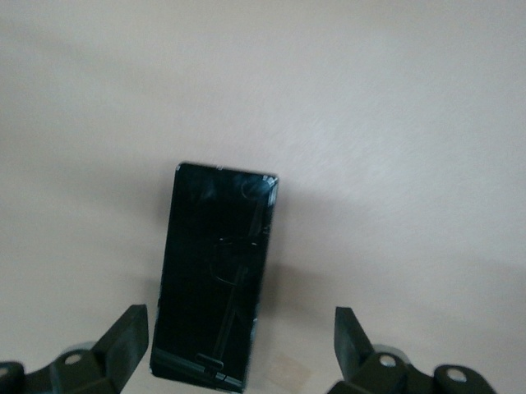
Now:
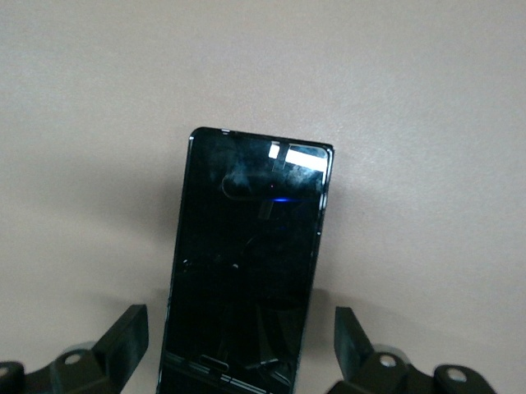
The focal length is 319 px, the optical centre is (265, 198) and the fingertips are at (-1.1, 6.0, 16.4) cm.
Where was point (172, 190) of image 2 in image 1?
[164, 191]
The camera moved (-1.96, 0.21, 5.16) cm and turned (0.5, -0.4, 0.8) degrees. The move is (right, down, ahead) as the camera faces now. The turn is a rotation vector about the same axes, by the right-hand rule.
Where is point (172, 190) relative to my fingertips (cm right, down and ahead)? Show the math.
In image 1: (164, 191)
Lens distortion: small
With the camera's turn undone = (164, 191) rotated by (-0.5, 0.4, -0.8) degrees = (166, 195)
Parallax in x = 166 - 172 = -6 px, too small to triangulate
Depth by eye ~ 16.9 cm
Right of the camera = (x - centre x) * depth / focal length = (172 - 265) * 16.9 / 319 = -4.9 cm
Down from the camera = (y - centre y) * depth / focal length = (190 - 198) * 16.9 / 319 = -0.4 cm
Offset = (right, down, depth) - fingertips = (-4.9, -0.4, 16.9) - (-1.1, 6.0, 16.4) = (-3.8, -6.4, 0.5) cm
Is that point where the fingertips would close? no
